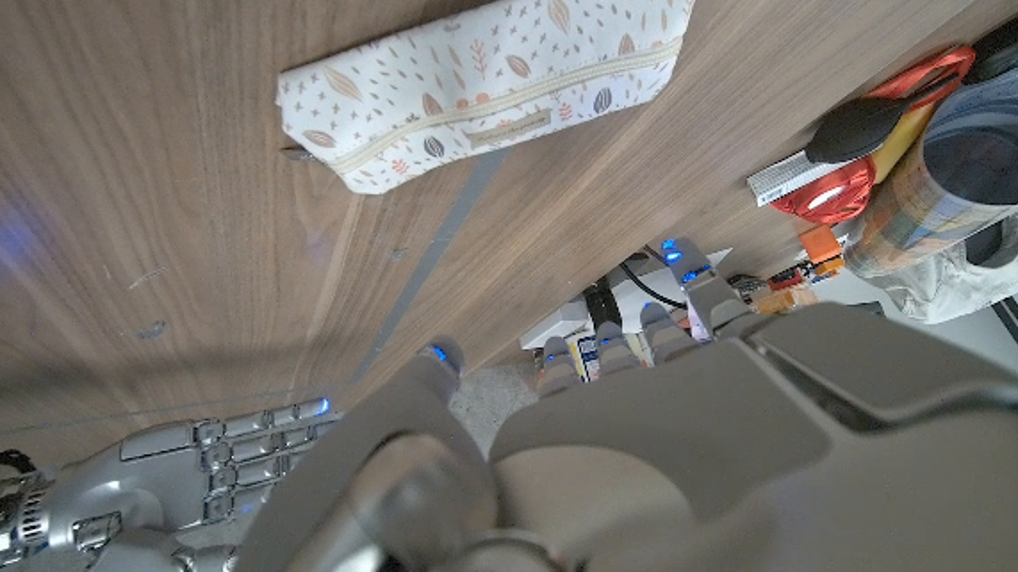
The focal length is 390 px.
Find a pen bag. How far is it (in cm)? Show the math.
Pixel: (487, 82)
Endpoints: (300, 143), (690, 10)
Size in the image = √((690 − 300)² + (143 − 10)²) = 412 px
Actual size ≈ 20.1 cm
Distance = focal length × actual size ÷ size in the image = 390 × 20.1 ÷ 412 = 19.0 cm
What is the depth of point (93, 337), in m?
0.34
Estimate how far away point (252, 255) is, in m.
0.30
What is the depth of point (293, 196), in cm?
25.6
